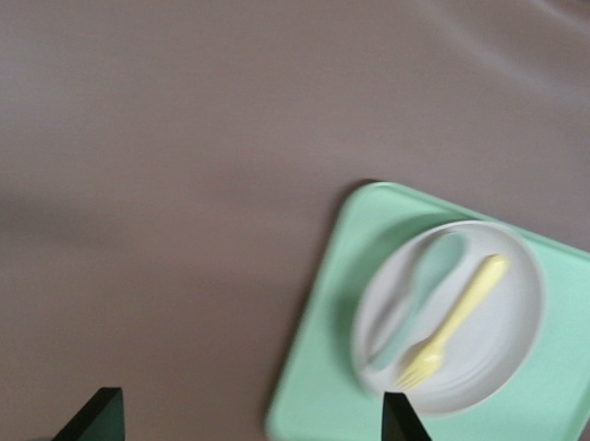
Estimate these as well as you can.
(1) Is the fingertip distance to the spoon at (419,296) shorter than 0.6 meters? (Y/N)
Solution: Y
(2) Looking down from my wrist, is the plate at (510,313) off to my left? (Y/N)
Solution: N
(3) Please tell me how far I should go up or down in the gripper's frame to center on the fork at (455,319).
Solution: Shift 0.024 meters down.
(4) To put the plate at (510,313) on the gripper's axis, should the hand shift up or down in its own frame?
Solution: Move down.
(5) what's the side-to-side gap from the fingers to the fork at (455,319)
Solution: Around 0.173 meters right.
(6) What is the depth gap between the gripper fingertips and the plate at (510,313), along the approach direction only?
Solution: The plate at (510,313) is 0.262 meters ahead.
